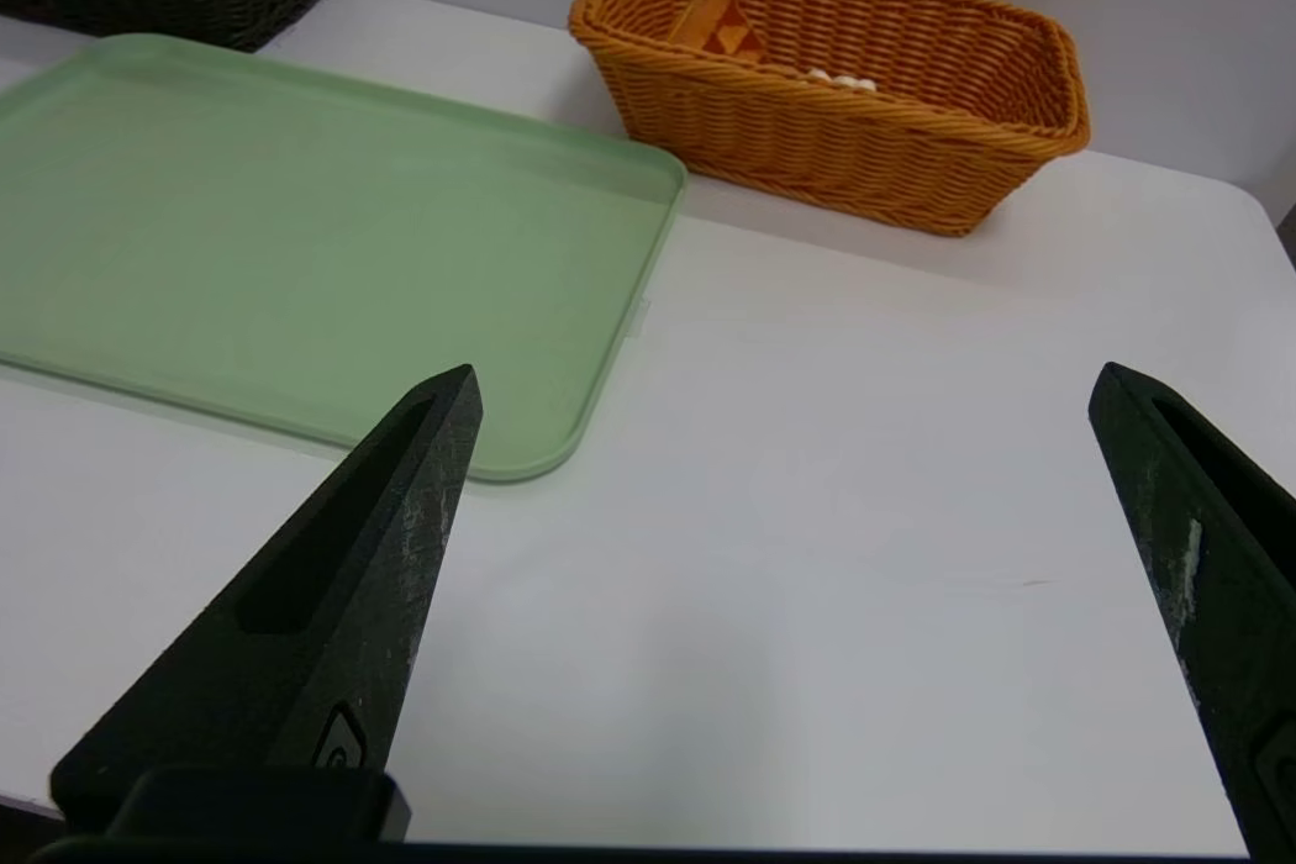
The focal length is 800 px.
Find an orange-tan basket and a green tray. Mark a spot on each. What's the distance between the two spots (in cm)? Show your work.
Orange-tan basket: at (912, 152), depth: about 43.7 cm
Green tray: at (238, 236), depth: about 40.2 cm
Offset across the image: about 35.3 cm
Depth offset = 43.7 - 40.2 = 3.5 cm
Straight-line distance = sqrt(offset across the image^2 + depth offset^2) = sqrt(35.3^2 + 3.5^2) = 35.5 cm
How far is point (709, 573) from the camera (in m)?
0.314
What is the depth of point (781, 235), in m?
0.469
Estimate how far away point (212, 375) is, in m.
0.342
